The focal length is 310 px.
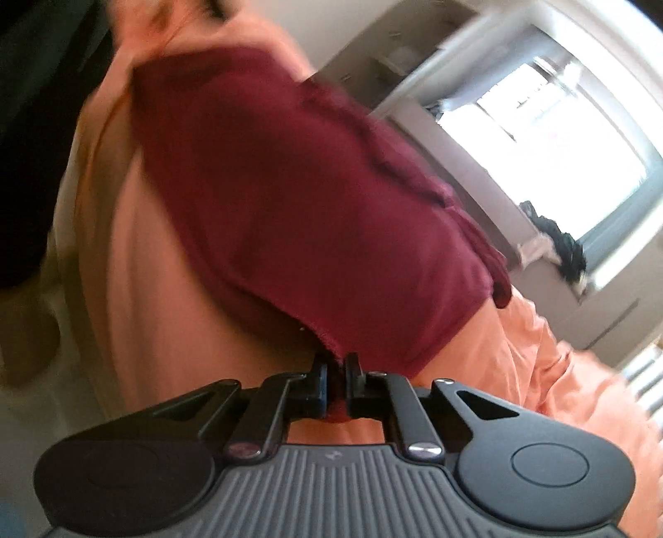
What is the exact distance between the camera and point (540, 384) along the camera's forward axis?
0.331m

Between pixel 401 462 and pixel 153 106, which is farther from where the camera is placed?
pixel 153 106

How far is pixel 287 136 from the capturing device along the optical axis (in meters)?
0.186

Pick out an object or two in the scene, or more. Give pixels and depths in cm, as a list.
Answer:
- duvet [165,331]: 13.5 cm
- T-shirt [311,206]: 18.5 cm

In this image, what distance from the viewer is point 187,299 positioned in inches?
5.82

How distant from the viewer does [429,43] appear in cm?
190.6

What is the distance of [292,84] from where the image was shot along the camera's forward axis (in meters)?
0.216

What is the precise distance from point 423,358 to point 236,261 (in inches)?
4.81

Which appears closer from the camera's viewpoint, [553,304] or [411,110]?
[553,304]

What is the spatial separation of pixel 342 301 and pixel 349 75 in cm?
240.5

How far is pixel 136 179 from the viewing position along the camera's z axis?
159 mm

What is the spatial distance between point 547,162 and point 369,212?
2825 mm

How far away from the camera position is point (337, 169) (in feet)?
0.624

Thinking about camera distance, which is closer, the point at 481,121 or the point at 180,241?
the point at 180,241

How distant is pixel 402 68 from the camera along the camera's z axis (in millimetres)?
1852

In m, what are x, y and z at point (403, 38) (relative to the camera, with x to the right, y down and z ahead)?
(0.530, -1.949, 1.779)

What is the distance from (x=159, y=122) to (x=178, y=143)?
3.0cm

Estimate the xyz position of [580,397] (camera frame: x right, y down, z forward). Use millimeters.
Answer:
(393, 178, 351)
